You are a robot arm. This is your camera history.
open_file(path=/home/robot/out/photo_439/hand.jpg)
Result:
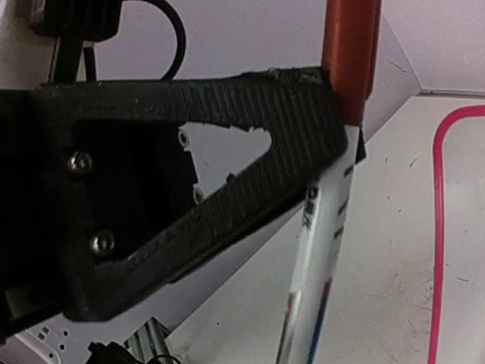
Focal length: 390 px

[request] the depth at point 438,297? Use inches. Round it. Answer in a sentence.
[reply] The z-distance from the camera to point 438,297 is 8 in.
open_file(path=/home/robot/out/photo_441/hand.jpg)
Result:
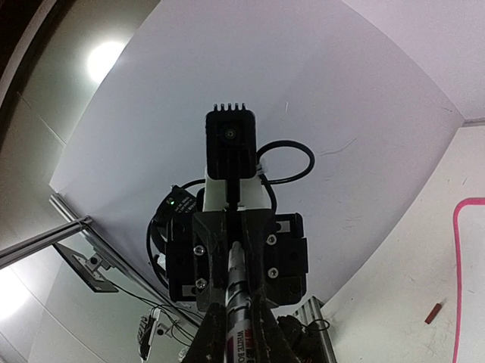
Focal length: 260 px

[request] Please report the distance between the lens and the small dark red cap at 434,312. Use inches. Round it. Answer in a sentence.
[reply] The camera's distance to the small dark red cap at 434,312 comes out to 13 in.
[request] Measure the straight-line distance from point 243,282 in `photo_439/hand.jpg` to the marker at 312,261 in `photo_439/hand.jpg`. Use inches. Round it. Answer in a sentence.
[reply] A straight line from point 243,282 in `photo_439/hand.jpg` to the marker at 312,261 in `photo_439/hand.jpg` would be 23 in long.
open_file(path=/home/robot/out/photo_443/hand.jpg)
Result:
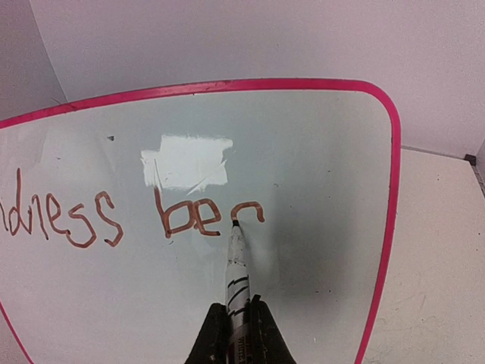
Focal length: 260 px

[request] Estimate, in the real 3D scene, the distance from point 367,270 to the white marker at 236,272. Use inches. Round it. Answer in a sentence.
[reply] A string stretched from point 367,270 to the white marker at 236,272 would measure 3 in.
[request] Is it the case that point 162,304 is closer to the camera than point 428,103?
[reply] yes
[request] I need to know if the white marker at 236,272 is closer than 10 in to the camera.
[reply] yes
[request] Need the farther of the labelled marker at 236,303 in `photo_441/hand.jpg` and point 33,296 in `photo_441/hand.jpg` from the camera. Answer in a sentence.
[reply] Between the labelled marker at 236,303 in `photo_441/hand.jpg` and point 33,296 in `photo_441/hand.jpg`, the greater distance from the camera belongs to point 33,296 in `photo_441/hand.jpg`.
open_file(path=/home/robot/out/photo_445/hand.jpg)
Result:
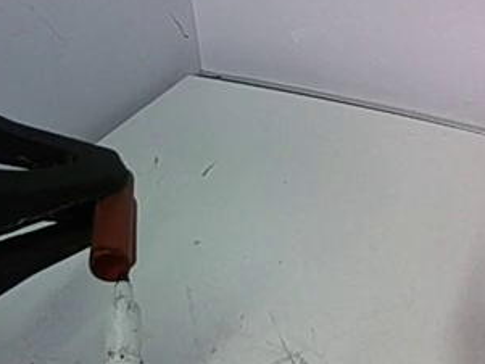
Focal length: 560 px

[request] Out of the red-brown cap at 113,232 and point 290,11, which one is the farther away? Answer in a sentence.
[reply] Comparing the red-brown cap at 113,232 with point 290,11, the object at greater depth is point 290,11.
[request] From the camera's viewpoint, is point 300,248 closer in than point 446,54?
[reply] yes
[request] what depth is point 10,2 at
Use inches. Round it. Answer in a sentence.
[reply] The z-distance from the camera to point 10,2 is 20 in.
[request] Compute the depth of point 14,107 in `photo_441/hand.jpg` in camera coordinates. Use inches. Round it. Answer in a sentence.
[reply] The scene depth at point 14,107 in `photo_441/hand.jpg` is 44 in.
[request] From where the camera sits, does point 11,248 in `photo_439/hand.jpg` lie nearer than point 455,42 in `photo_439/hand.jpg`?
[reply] yes
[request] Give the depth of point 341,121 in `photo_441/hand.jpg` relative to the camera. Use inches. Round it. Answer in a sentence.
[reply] The z-distance from the camera to point 341,121 in `photo_441/hand.jpg` is 26 in.
